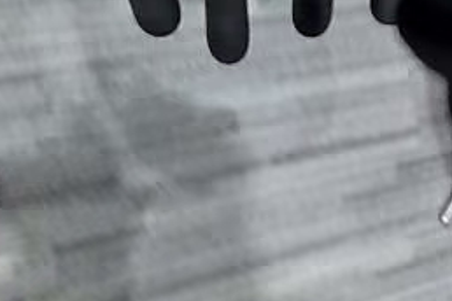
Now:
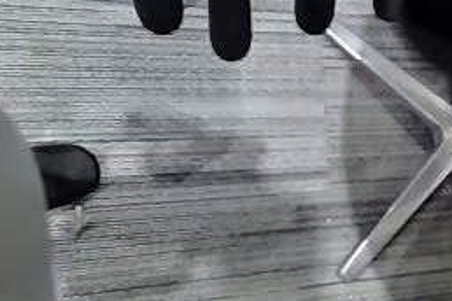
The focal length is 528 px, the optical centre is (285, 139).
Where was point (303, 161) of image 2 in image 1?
[396, 123]
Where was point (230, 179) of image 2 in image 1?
[336, 149]
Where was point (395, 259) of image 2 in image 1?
out of view
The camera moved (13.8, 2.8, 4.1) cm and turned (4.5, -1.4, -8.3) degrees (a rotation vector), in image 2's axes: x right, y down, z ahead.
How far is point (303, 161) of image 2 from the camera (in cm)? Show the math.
Same point in image 1: (396, 123)
Lens distortion: small
Without the rotation = (396, 123) rotated by (-4.5, 1.4, 8.3) degrees = (408, 182)
Shift in x = 408 − 303 = 105 px
Pixels from centre = 408 − 285 = 123 px
Depth = (focal length × move right − pixels from centre × move ahead) / shift = (528 × 13.8 − 123 × 4.1) / 105 = (7286.4 − 504.3) / 105 = 6782.1 / 105 = 64.6 cm
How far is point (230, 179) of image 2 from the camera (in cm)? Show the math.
Same point in image 1: (336, 149)
Lens distortion: small
Without the rotation = (336, 149) rotated by (-4.5, 1.4, 8.3) degrees = (344, 199)
Shift in x = 344 − 230 = 114 px
Pixels from centre = 344 − 285 = 59 px
Depth = (focal length × move right − pixels from centre × move ahead) / shift = (528 × 13.8 − 59 × 4.1) / 114 = (7286.4 − 241.9) / 114 = 7044.5 / 114 = 61.8 cm
